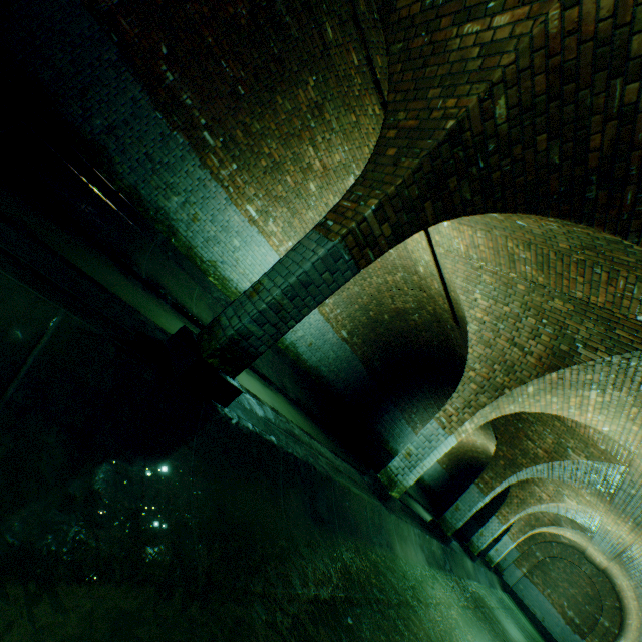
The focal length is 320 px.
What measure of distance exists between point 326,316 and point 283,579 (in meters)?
7.75

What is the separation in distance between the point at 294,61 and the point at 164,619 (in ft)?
23.5

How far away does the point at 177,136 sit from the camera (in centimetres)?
609

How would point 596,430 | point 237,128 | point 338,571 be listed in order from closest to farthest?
point 338,571 → point 237,128 → point 596,430

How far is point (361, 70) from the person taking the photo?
15.5 ft

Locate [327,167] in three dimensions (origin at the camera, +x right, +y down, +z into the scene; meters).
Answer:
(0.14, -3.34, 6.97)

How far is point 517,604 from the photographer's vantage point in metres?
18.2

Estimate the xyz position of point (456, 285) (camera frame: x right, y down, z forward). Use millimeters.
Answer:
(2878, -754, 6797)

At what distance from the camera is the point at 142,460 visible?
6.84 feet

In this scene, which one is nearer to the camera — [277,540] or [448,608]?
[277,540]

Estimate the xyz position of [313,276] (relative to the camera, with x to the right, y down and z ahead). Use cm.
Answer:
(-7, -42, 299)

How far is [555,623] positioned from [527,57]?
25.9m

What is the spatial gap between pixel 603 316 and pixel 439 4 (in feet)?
14.3

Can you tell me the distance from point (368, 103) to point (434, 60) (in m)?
2.47

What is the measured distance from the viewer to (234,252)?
765 centimetres

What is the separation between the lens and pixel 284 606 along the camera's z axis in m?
2.49

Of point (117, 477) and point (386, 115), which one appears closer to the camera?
point (117, 477)

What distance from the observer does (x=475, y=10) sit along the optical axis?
2.58 metres

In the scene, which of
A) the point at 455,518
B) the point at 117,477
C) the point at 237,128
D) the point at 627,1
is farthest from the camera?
the point at 455,518

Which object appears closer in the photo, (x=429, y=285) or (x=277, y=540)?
(x=277, y=540)

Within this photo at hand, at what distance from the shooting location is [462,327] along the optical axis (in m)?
8.66

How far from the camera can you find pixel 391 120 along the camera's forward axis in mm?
3273

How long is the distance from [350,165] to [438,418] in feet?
18.2
